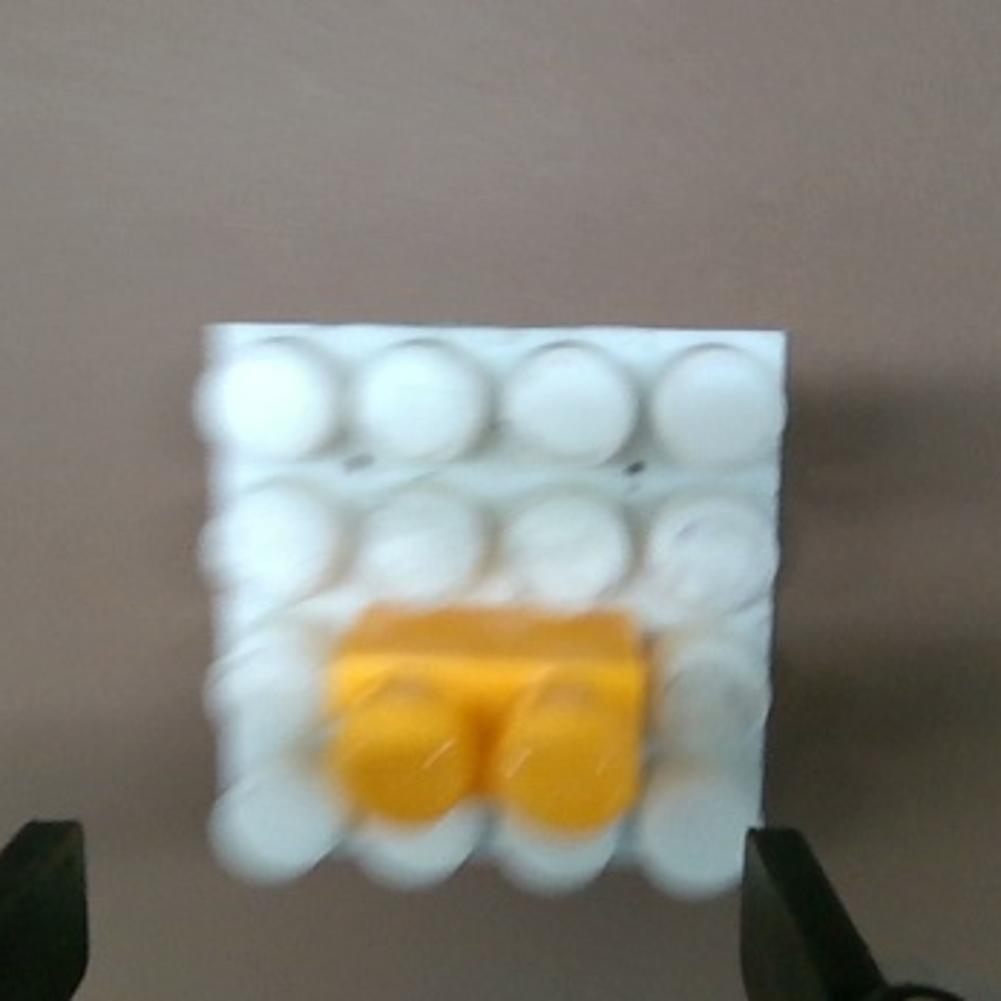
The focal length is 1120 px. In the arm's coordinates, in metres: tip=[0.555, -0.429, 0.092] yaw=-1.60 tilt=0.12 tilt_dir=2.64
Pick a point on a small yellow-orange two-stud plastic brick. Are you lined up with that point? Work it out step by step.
Small yellow-orange two-stud plastic brick: pixel (487, 714)
Going straight down, the gripper lands at: (449, 702)
Gap right in the image ≈ 0.007 m
Gap up in the image ≈ -0.006 m
Image right, in the arm's axes = (cos(yaw), sin(yaw)) = (cos(-1.60), sin(-1.60)) = (-0.029, -1.000)
Image up, in the arm's axes = (-sin(yaw), cos(yaw)) = (1.000, -0.029)
Move = gap right * image right + gap up * image up = 0.007 * (-0.029, -1.000) + (-0.006) * (1.000, -0.029) = (-0.006, -0.007) m
New position = tip + move = (0.555, -0.429) + (-0.006, -0.007) = (0.549, -0.436) m
Distance to move = sqrt((-0.006)^2 + (-0.007)^2) = 0.009 m
Lined up (within 0.02 m)? 0.009 < 0.02, so yes
